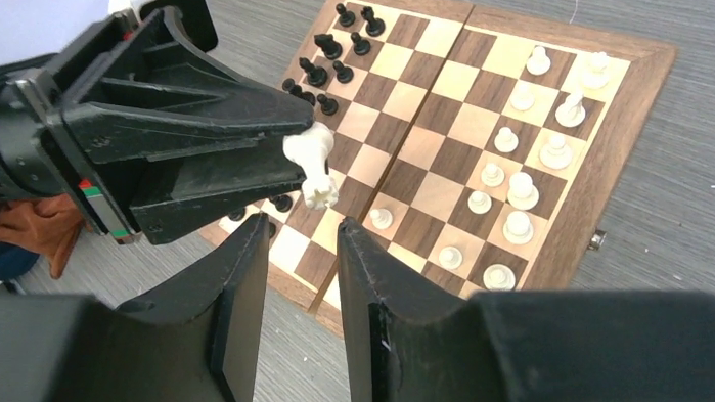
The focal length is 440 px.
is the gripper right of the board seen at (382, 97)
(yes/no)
no
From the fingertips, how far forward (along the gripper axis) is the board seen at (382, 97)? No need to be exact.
About 21 centimetres.
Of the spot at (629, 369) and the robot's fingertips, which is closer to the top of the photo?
The robot's fingertips are nearer the top of the photo than the spot at (629, 369).
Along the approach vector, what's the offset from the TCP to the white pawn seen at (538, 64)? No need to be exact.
It's 19 centimetres.
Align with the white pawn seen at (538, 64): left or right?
Pretty sure it's right.
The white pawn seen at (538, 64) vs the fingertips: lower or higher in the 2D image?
The white pawn seen at (538, 64) is higher in the 2D image.
